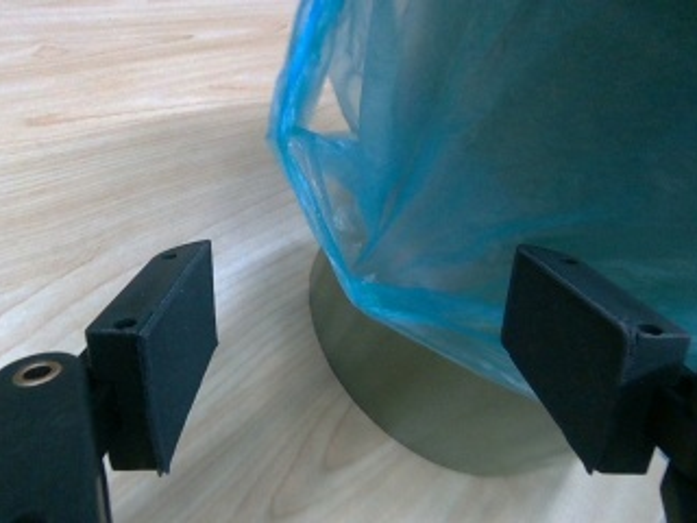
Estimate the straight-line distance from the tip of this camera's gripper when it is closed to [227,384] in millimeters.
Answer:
104

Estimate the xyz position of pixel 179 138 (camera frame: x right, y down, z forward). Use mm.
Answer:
(-99, -72, 270)

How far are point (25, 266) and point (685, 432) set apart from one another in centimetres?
21.8

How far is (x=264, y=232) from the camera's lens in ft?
0.82

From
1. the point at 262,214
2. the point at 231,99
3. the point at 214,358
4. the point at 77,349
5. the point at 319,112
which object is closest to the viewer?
the point at 77,349

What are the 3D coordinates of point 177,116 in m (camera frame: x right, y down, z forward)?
(-0.104, -0.088, 0.280)

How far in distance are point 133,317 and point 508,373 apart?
10.7 cm

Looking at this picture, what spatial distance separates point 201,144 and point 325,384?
0.519ft

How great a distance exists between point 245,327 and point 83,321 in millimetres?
66

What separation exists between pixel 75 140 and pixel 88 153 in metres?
0.01

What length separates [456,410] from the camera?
0.599ft

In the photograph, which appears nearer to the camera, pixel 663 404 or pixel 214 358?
pixel 663 404

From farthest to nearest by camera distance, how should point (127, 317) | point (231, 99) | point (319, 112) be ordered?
point (319, 112) > point (231, 99) > point (127, 317)

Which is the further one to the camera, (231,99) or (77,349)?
(231,99)

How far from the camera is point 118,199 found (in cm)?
22.7

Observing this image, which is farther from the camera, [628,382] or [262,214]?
[262,214]

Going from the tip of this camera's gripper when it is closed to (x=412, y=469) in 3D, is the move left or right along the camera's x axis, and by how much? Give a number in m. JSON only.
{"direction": "right", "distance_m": 0.025}

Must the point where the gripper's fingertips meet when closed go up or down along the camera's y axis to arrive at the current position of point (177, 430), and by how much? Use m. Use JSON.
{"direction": "down", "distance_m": 0.022}

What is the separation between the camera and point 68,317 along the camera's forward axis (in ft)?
0.60

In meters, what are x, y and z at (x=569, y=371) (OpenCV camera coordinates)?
(0.038, 0.019, 0.084)

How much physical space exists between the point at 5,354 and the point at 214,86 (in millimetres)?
216

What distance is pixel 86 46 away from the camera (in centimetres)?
28.8

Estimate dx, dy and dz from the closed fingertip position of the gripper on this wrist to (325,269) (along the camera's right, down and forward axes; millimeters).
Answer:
(-14, -4, 115)

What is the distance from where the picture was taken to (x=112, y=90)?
0.896 feet

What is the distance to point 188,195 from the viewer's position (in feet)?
0.81

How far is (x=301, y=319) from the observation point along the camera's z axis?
0.742ft

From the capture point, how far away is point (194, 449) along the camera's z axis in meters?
0.17
